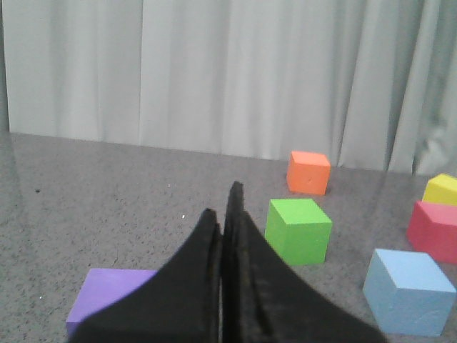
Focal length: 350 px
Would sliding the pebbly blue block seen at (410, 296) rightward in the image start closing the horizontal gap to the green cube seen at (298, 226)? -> no
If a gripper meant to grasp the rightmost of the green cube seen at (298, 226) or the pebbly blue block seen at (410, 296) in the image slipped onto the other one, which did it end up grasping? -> the green cube
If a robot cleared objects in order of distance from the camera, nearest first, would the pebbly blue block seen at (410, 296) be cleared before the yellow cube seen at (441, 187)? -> yes
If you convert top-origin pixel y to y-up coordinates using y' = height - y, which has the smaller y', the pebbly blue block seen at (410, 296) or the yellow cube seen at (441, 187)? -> the pebbly blue block
